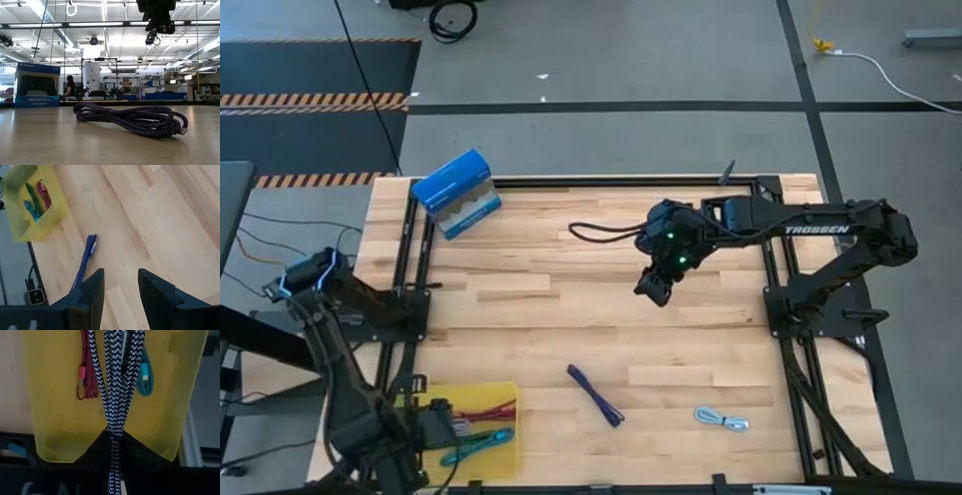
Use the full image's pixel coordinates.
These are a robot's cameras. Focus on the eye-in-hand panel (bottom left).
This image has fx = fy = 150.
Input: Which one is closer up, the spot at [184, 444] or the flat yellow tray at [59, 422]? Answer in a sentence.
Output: Comparing the spot at [184, 444] and the flat yellow tray at [59, 422], the smaller distance from the camera belongs to the spot at [184, 444].
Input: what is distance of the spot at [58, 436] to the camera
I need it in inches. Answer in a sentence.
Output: From the viewpoint of this photo, the spot at [58, 436] is 9.7 in away.
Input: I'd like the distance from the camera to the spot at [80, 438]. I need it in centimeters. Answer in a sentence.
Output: The spot at [80, 438] sits 25.5 cm from the camera.
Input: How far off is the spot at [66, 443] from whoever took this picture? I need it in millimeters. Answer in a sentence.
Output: The estimated depth of the spot at [66, 443] from the camera is 239 mm.
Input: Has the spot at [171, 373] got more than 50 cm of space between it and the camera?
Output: no
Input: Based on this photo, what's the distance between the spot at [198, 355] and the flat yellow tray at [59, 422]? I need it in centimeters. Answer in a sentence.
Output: The spot at [198, 355] and the flat yellow tray at [59, 422] sit about 21.1 cm from each other.
